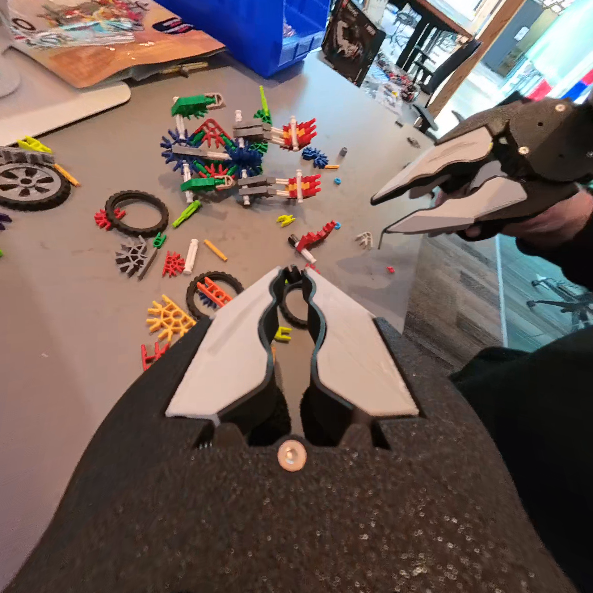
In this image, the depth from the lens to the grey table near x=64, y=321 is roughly 15.5cm.
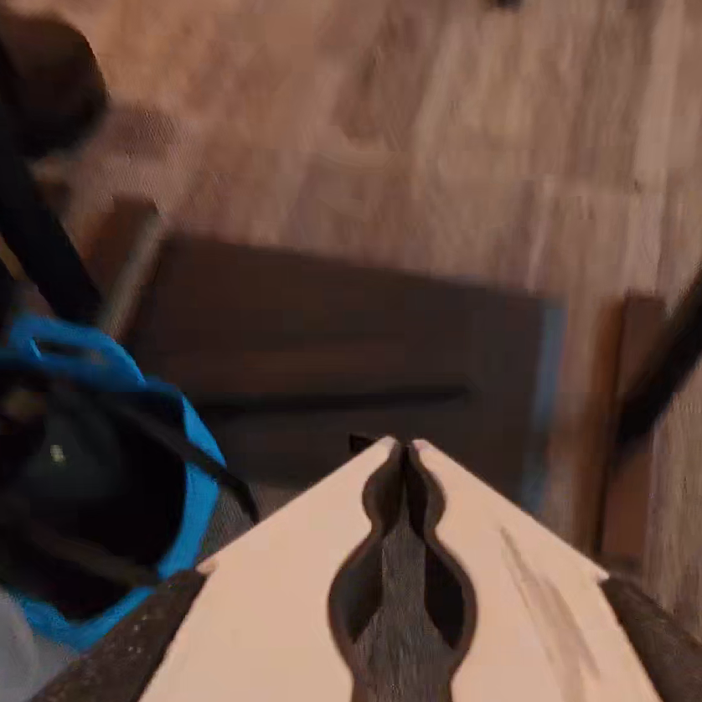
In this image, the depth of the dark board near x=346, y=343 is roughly 131.4cm.
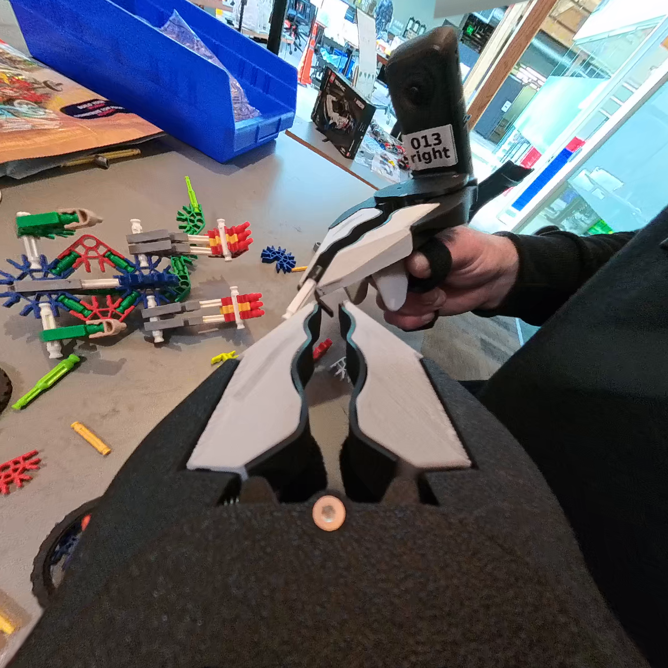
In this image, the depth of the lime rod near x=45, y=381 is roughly 16.0cm.
